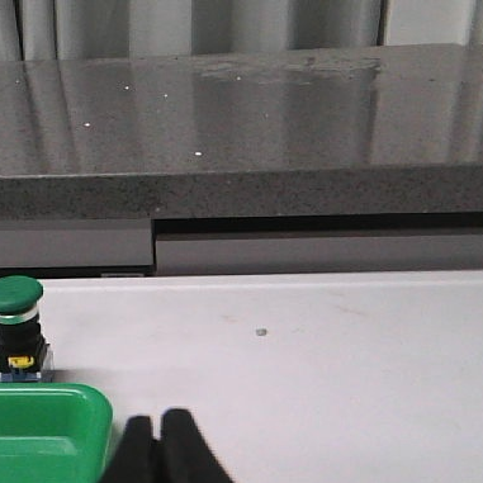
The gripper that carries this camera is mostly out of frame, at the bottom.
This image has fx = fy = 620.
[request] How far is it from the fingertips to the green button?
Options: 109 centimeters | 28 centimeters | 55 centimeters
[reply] 28 centimeters
